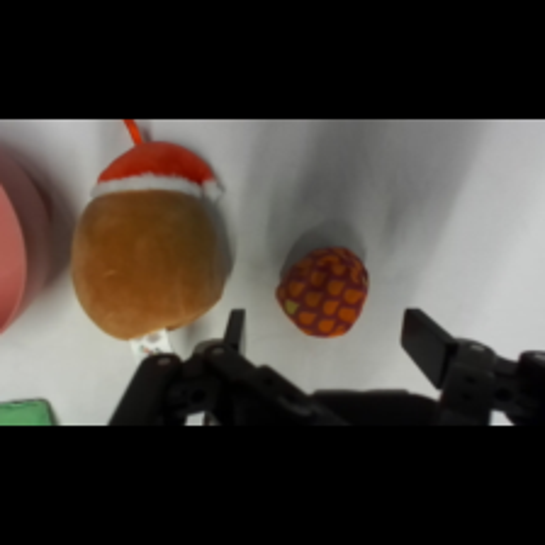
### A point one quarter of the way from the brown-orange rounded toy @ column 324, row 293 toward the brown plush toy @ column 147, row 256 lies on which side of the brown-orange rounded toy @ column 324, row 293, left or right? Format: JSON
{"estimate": "left"}

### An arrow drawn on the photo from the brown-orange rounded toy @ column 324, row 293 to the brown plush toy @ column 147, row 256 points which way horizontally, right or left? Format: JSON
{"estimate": "left"}

